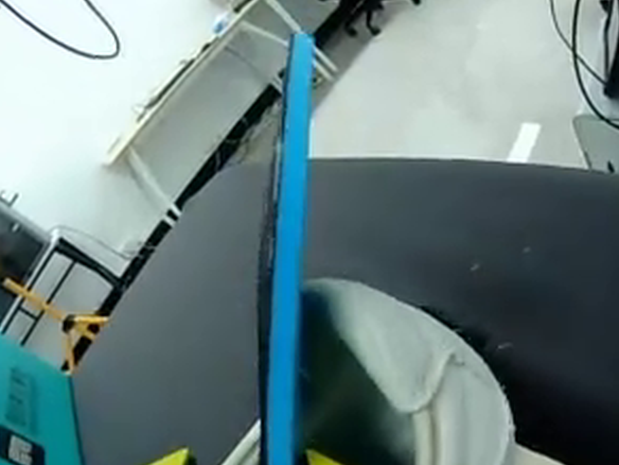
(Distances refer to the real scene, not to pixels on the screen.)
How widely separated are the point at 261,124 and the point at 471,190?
10.431 feet

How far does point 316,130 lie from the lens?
2.57 metres

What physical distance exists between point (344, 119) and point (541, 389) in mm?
2345

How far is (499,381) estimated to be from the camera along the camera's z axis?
18.3 cm

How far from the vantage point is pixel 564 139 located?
1240 millimetres

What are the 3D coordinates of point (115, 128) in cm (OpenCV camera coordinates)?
(-128.9, -74.6, 279.8)

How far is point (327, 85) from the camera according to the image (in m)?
2.90

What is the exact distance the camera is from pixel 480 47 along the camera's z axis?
1.94 metres

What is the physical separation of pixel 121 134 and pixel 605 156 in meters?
2.80

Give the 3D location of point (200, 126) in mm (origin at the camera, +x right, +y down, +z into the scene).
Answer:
(-799, -817, 3253)

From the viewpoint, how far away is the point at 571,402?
153mm

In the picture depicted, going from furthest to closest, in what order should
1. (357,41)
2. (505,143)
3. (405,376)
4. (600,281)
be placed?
(357,41) > (505,143) > (600,281) > (405,376)

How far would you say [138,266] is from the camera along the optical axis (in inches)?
118.68

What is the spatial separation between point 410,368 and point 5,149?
3.10 m

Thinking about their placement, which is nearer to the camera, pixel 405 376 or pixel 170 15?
pixel 405 376

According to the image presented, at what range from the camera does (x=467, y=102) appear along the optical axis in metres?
1.74

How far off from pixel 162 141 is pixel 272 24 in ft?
3.98

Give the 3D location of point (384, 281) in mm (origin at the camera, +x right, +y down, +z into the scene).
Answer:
(48, 30, 278)

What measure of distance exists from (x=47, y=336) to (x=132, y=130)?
62.11 inches

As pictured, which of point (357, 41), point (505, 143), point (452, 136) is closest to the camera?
point (505, 143)

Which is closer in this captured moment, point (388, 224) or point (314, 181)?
point (388, 224)

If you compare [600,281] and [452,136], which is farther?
[452,136]

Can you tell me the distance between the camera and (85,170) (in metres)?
2.73
